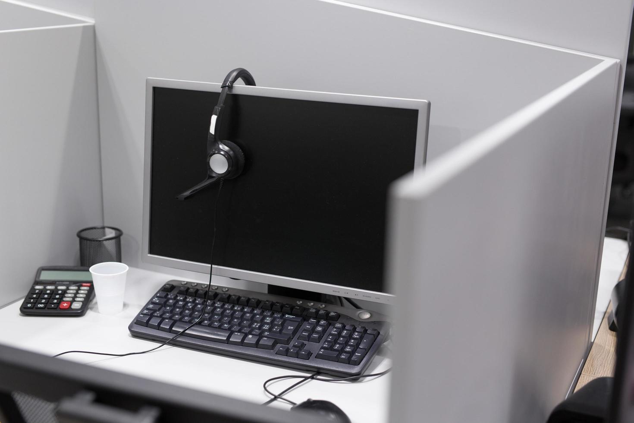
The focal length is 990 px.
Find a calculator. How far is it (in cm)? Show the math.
Position in the image: (59, 291)
Opposite edges: (20, 305), (92, 282)
Size in pixels = sqrt((92 - 20)^2 + (305 - 282)^2) = 76 px
True size ≈ 12.8 cm
Distance = focal length * true size / size in pixels = 990 * 12.8 / 76 = 166.7 cm
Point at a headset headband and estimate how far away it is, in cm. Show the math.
Position in the image: (224, 94)
Opposite edges: (209, 132), (243, 67)
Size in pixels = sqrt((243 - 209)^2 + (132 - 67)^2) = 73 px
True size ≈ 11.6 cm
Distance = focal length * true size / size in pixels = 990 * 11.6 / 73 = 157.3 cm
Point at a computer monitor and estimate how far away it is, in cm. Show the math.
Position in the image: (280, 184)
Opposite edges: (145, 179), (419, 167)
Size in pixels = sqrt((419 - 145)^2 + (179 - 167)^2) = 274 px
True size ≈ 43.8 cm
Distance = focal length * true size / size in pixels = 990 * 43.8 / 274 = 158.3 cm
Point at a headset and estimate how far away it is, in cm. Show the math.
Position in the image: (223, 149)
Opposite edges: (208, 186), (238, 67)
Size in pixels = sqrt((238 - 208)^2 + (186 - 67)^2) = 123 px
True size ≈ 19.4 cm
Distance = focal length * true size / size in pixels = 990 * 19.4 / 123 = 156.1 cm
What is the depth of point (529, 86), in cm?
154.1
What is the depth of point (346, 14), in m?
1.613
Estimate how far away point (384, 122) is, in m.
1.512
